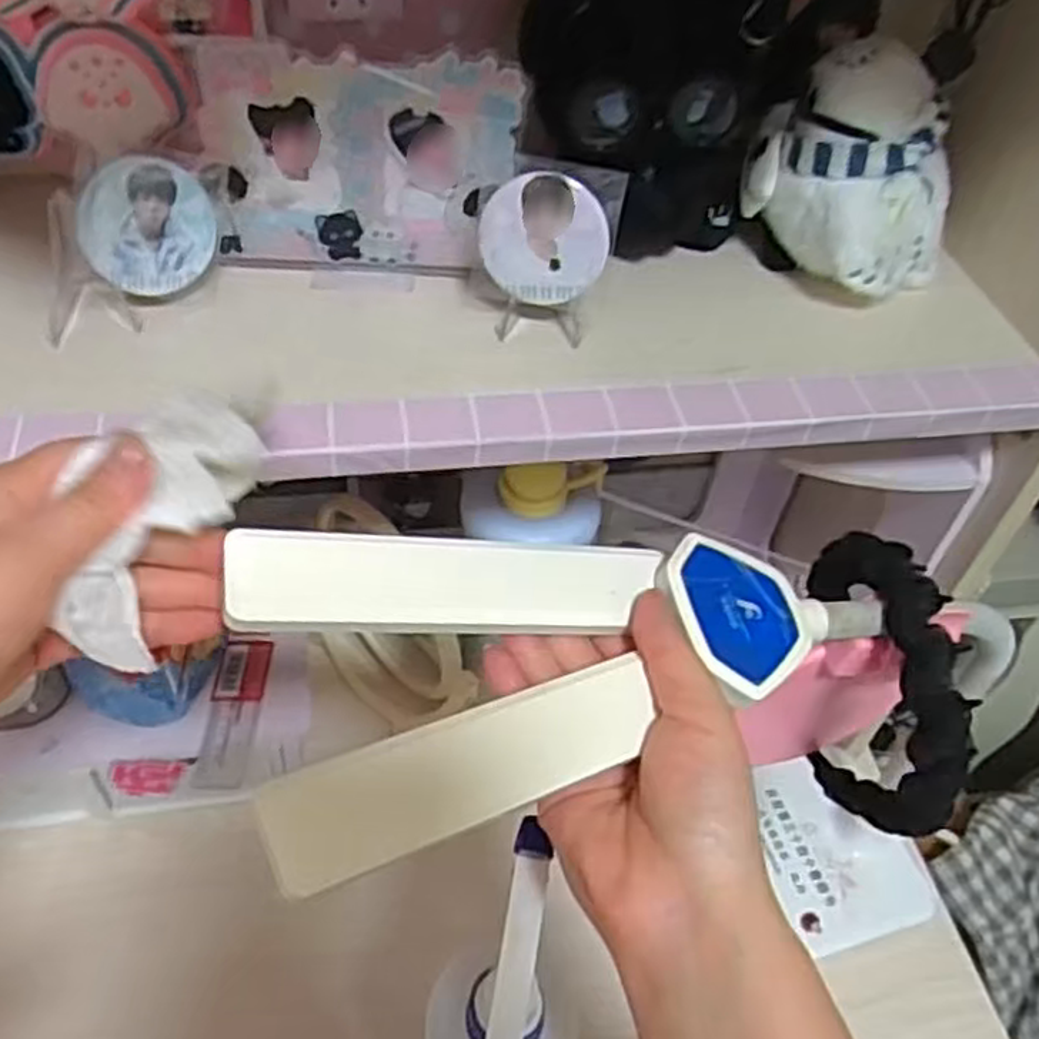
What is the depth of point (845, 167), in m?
0.429
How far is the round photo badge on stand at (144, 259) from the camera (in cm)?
41.1
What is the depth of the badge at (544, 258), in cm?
42.7
